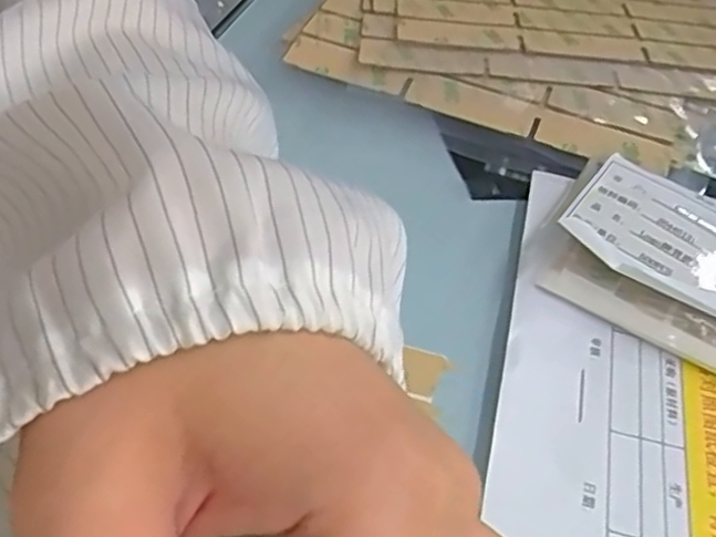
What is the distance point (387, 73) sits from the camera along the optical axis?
0.334 metres

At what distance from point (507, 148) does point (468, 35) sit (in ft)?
0.216

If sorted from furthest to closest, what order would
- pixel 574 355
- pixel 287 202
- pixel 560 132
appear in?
1. pixel 560 132
2. pixel 574 355
3. pixel 287 202

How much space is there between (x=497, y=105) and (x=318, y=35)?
0.095 metres

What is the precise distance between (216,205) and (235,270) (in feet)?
0.043

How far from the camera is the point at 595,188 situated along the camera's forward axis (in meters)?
0.283

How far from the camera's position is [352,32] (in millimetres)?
353

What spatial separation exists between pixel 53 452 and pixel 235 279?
0.038 metres

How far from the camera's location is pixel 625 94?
33.3cm

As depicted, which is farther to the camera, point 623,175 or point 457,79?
point 457,79

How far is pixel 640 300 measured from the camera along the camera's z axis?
10.24 inches

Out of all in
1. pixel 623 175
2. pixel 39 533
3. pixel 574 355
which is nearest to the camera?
pixel 39 533

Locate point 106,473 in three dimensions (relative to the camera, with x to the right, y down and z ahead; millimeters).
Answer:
(-38, 31, 112)

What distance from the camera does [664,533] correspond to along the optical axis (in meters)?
0.214

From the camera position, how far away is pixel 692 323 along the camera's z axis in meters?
0.251

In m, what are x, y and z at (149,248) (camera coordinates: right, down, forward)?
(-0.035, -0.003, 0.125)

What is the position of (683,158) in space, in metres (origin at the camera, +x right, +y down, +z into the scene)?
(0.144, -0.049, 0.319)

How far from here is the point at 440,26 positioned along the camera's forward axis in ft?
1.162

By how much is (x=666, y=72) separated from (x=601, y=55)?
0.105 feet

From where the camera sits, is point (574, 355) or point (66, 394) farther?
point (574, 355)

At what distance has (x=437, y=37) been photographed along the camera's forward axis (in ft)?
1.145
